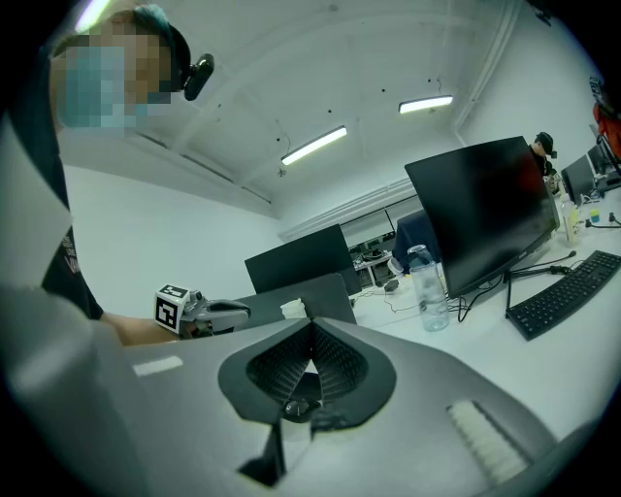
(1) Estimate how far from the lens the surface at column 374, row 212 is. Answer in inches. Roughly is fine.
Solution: 131 in.
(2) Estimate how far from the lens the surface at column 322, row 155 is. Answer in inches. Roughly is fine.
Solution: 116 in.
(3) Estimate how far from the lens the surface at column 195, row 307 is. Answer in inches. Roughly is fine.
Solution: 9 in.
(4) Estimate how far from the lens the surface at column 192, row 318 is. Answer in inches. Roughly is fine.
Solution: 8 in.
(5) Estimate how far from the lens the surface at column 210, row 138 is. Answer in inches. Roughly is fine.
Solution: 72 in.
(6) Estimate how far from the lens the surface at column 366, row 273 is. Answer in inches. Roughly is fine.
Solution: 126 in.
